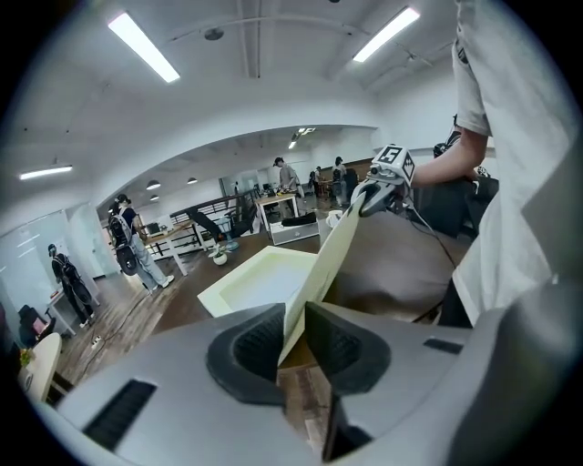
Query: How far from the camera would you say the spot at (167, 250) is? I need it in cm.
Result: 269.7 centimeters
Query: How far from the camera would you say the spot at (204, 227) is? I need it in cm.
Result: 187.6 centimeters
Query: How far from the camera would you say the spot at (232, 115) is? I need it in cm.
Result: 197.9 centimeters
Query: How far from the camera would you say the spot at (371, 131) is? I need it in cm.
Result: 278.5 centimeters
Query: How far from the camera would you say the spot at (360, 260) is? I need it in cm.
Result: 45.0 centimeters
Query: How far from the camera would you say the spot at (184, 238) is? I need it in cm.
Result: 272.4 centimeters
